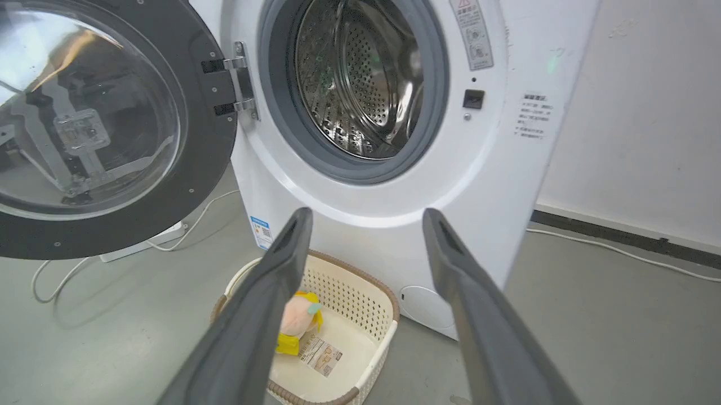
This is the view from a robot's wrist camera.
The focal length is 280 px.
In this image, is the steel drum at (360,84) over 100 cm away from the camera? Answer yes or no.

no

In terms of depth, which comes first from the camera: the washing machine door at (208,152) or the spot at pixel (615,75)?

the washing machine door at (208,152)

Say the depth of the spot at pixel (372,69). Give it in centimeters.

~72.9 cm

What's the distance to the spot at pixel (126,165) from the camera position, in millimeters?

~437 mm

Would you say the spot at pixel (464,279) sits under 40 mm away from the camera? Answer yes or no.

no

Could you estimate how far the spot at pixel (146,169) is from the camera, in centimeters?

~45.8 cm

